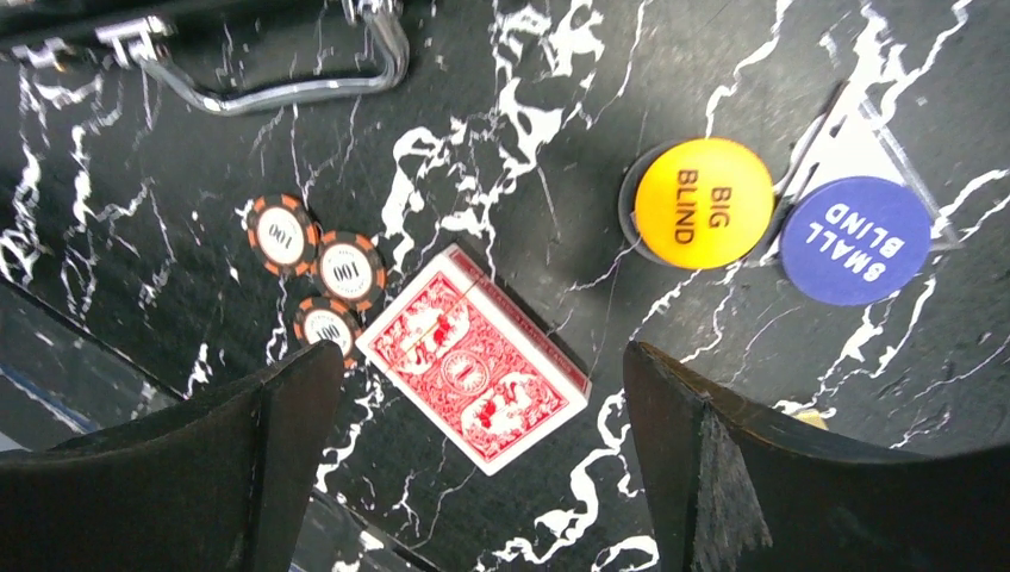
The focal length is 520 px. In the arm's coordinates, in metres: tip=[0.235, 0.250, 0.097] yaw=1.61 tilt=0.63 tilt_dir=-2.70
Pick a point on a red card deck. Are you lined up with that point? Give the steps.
Red card deck: at (454, 342)
Where the gripper would land if lowered vertically: (537, 276)
Gap right in the image: about -0.034 m
Gap up in the image: about -0.028 m
Image right, in the arm's axes = (cos(yaw), sin(yaw)) = (cos(1.61), sin(1.61)) = (-0.039, 0.999)
Image up, in the arm's axes = (-sin(yaw), cos(yaw)) = (-0.999, -0.039)
Move = gap right * image right + gap up * image up = -0.034 * (-0.039, 0.999) + (-0.028) * (-0.999, -0.039) = (0.029, -0.033) m
New position = tip + move = (0.235, 0.250) + (0.029, -0.033) = (0.264, 0.217) m
Length of the move = sqrt(0.029^2 + (-0.033)^2) = 0.044 m
Lined up (within 0.02 m)? 0.044 >= 0.02, so no
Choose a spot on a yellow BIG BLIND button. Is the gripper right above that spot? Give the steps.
Yellow BIG BLIND button: at (706, 190)
Where the gripper would land if lowered vertically: (537, 276)
Gap right in the image: about 0.065 m
Gap up in the image: about 0.040 m
Image right, in the arm's axes = (cos(yaw), sin(yaw)) = (cos(1.61), sin(1.61)) = (-0.039, 0.999)
Image up, in the arm's axes = (-sin(yaw), cos(yaw)) = (-0.999, -0.039)
Move = gap right * image right + gap up * image up = 0.065 * (-0.039, 0.999) + 0.040 * (-0.999, -0.039) = (-0.042, 0.063) m
New position = tip + move = (0.235, 0.250) + (-0.042, 0.063) = (0.193, 0.313) m
Length of the move = sqrt((-0.042)^2 + 0.063^2) = 0.076 m
Lined up (within 0.02 m)? 0.076 >= 0.02, so no
